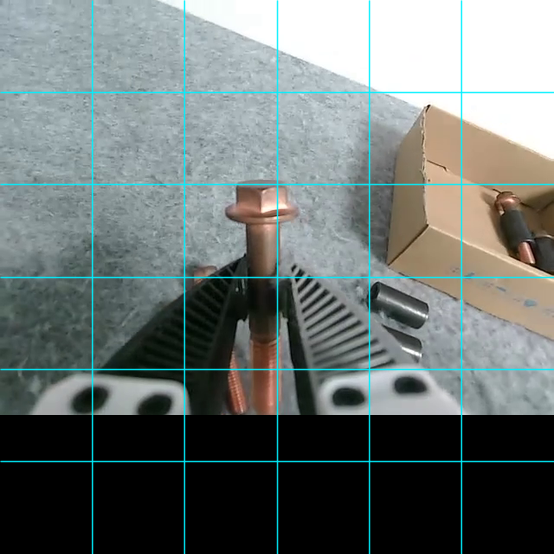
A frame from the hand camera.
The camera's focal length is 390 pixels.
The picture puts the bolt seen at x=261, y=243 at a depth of 117 mm.
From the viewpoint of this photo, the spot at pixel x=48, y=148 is 252 mm away.
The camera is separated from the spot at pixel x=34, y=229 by 214 mm.
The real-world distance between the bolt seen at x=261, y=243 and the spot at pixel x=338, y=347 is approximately 39 mm.
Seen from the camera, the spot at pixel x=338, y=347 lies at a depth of 90 mm.
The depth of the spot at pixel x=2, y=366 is 169 mm.
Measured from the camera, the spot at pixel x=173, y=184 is 264 mm away.
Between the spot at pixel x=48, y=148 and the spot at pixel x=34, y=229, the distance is 65 mm.
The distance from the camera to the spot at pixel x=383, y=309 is 239 mm.
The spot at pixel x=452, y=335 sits 254 mm from the camera.
